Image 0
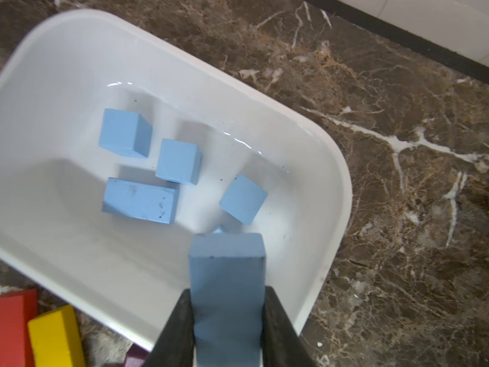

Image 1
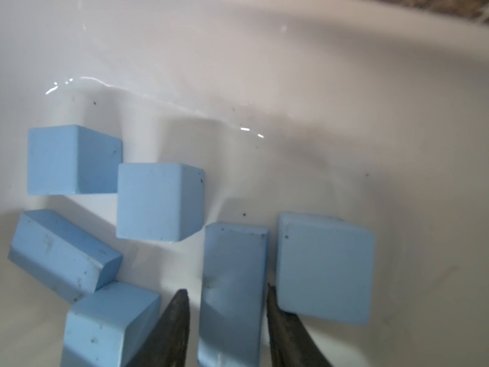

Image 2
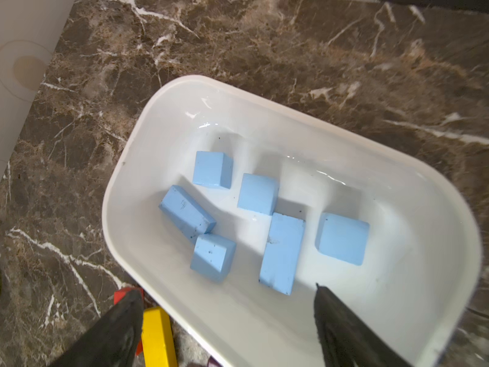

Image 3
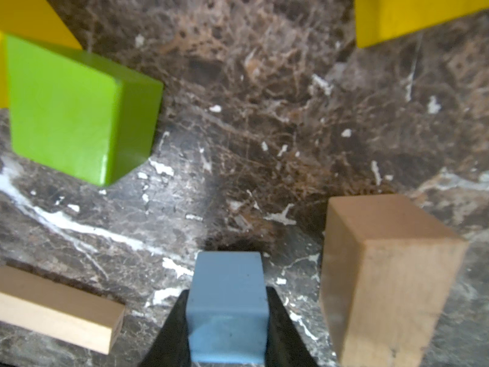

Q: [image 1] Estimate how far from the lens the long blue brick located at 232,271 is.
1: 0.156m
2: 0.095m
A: 2
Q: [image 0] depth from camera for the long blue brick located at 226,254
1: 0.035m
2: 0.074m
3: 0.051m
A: 2
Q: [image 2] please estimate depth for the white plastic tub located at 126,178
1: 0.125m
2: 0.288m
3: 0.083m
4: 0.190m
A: 4
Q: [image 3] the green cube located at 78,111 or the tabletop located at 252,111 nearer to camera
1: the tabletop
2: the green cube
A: 2
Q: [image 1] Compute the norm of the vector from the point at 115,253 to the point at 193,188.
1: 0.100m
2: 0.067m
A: 2
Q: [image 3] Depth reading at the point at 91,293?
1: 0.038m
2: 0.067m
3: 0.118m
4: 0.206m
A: 3
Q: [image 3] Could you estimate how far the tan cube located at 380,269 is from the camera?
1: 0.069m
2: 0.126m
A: 1
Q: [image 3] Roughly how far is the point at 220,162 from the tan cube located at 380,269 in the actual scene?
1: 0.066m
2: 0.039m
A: 1
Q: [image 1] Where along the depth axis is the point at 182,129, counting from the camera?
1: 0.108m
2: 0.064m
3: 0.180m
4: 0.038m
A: 1
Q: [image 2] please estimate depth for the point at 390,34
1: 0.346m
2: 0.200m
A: 2
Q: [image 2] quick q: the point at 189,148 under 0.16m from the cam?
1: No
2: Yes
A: 1
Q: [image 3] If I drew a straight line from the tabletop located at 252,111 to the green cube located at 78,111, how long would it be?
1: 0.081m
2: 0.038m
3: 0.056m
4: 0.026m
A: 3
